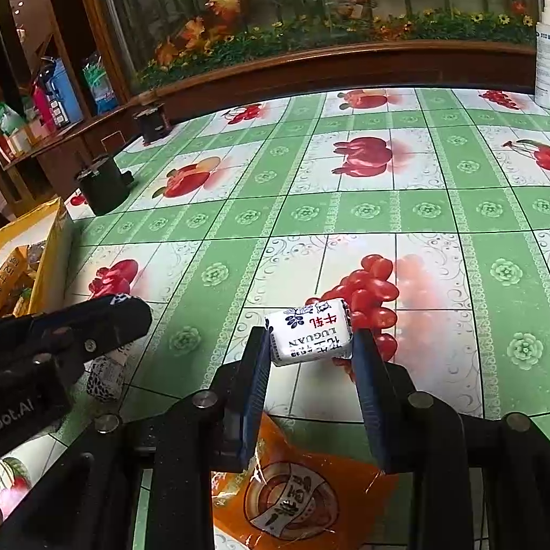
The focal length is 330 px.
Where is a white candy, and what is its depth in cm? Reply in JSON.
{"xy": [317, 331], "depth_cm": 12.0}
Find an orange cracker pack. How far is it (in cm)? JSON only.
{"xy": [305, 510], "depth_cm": 10.5}
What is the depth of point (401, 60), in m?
0.995
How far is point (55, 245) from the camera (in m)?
0.264
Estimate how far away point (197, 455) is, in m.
0.058
